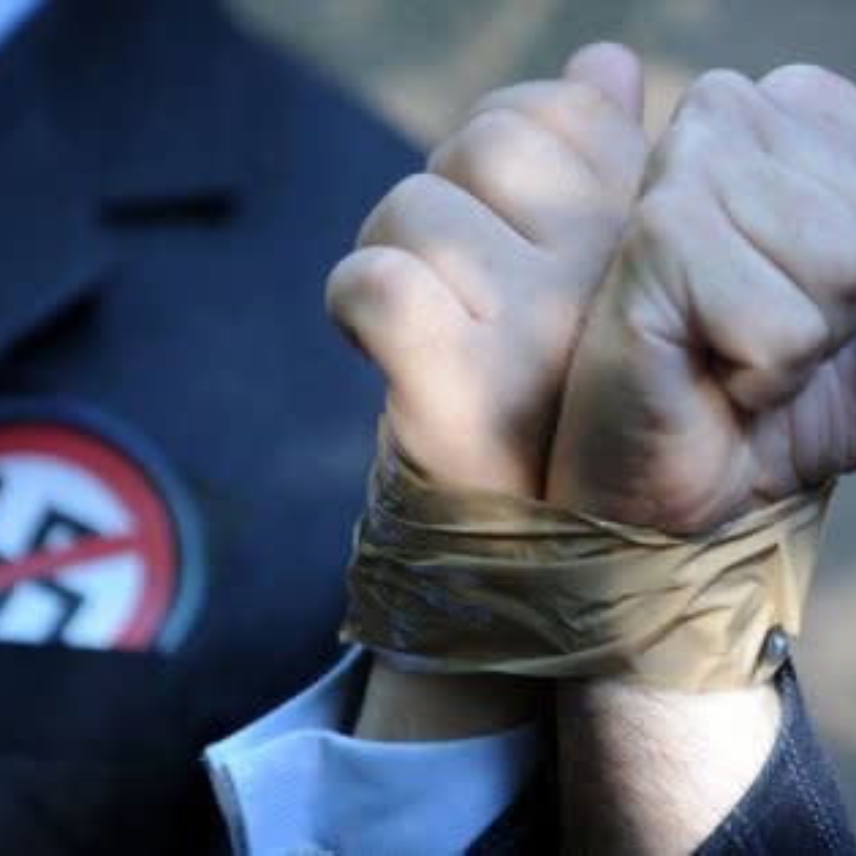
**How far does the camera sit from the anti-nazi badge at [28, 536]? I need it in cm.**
70.0 centimeters, roughly.

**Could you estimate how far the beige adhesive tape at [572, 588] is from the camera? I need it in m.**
The beige adhesive tape at [572, 588] sits about 0.511 meters away.

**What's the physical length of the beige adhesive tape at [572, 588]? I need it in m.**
0.108 meters.

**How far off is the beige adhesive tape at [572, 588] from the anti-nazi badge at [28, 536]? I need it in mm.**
250 millimeters

